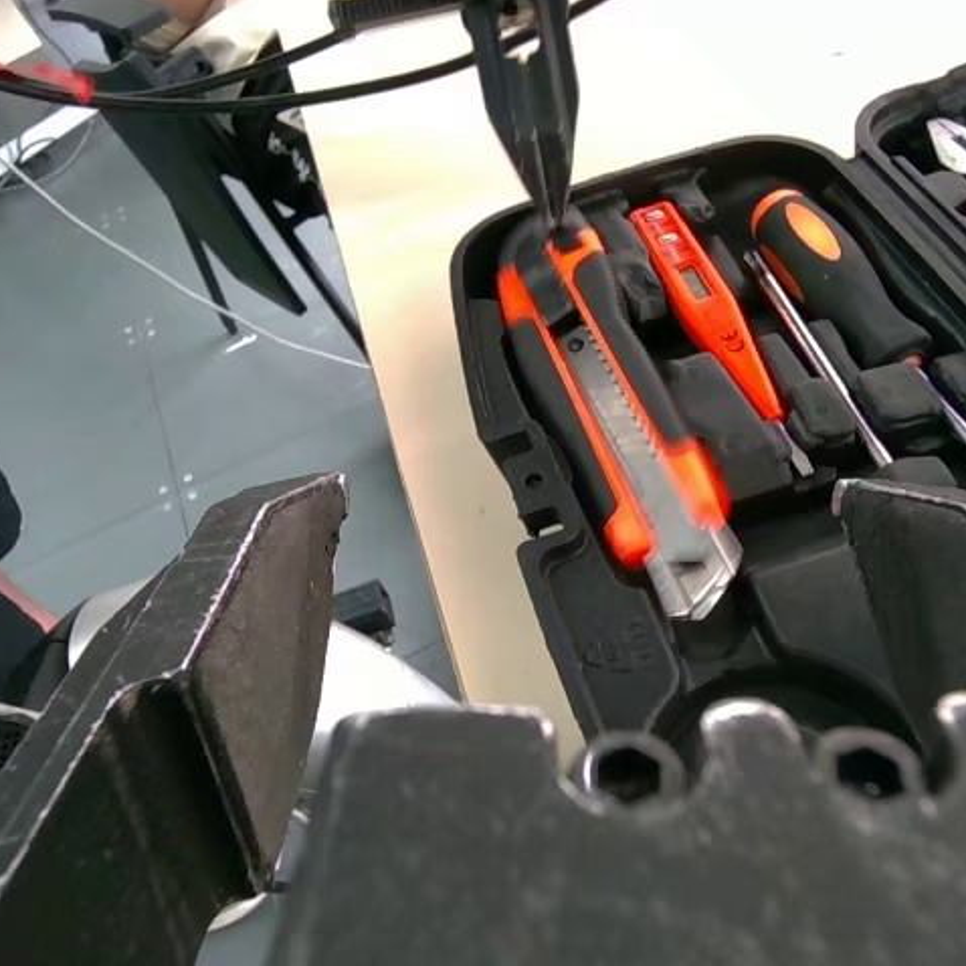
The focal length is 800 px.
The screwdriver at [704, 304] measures 0.017m across.
